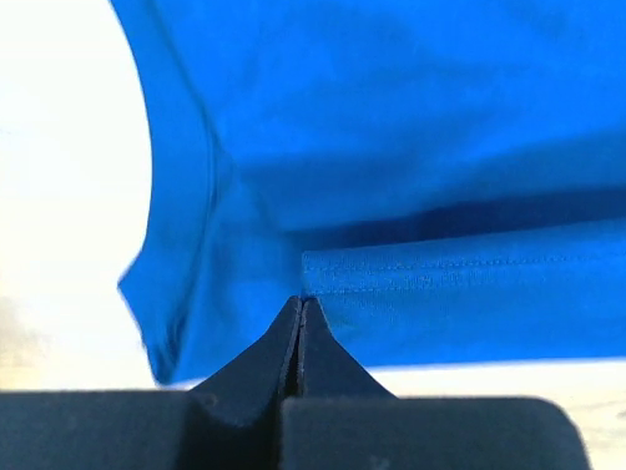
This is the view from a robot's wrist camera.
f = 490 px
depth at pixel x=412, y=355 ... 0.220 metres
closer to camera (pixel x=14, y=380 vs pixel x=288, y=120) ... pixel x=288, y=120
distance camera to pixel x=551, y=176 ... 0.191 metres
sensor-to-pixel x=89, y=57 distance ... 0.179 metres
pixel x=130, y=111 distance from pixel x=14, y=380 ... 0.137 metres
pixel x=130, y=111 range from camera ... 0.186 metres
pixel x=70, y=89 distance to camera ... 0.182 metres
